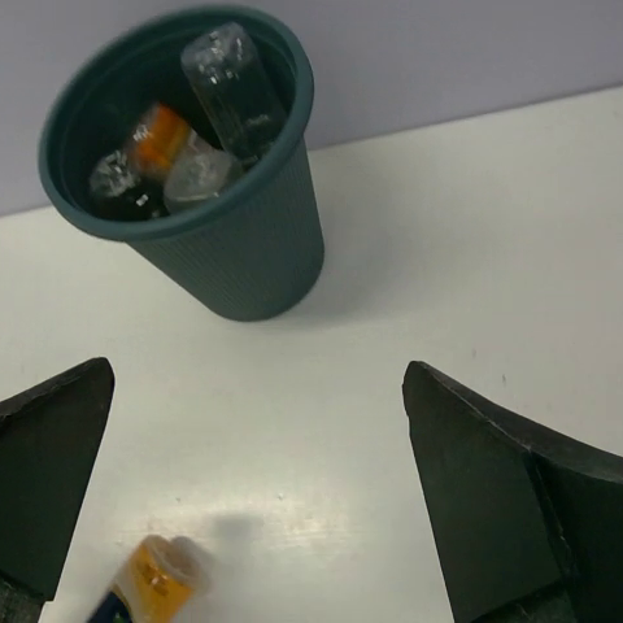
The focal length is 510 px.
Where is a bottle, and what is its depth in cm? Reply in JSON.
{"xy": [227, 77], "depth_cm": 40.1}
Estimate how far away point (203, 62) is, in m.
0.398
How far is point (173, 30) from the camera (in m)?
0.445
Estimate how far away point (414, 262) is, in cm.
55.6
